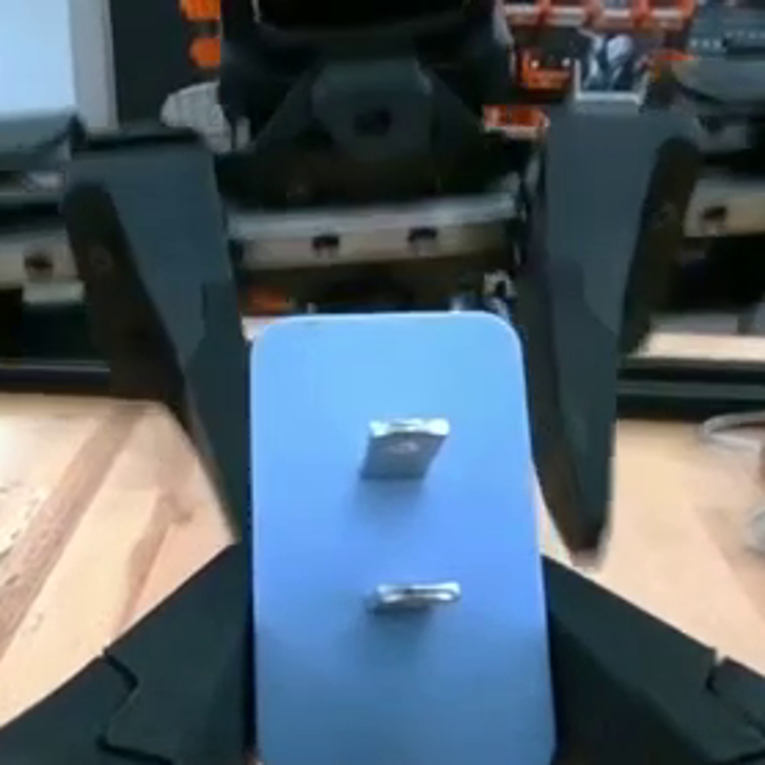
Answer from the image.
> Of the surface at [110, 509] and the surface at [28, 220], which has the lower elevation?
surface at [110, 509]
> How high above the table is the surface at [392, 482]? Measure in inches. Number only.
8.1
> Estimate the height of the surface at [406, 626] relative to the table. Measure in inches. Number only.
7.7
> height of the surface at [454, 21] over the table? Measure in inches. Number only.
9.7
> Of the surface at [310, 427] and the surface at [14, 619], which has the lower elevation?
surface at [14, 619]
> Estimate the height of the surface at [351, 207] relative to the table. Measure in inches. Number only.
8.3
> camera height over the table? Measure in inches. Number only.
9.8
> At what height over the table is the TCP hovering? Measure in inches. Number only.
7.3
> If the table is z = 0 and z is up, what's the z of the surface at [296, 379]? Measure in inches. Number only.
8.4
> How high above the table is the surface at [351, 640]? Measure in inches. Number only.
7.6
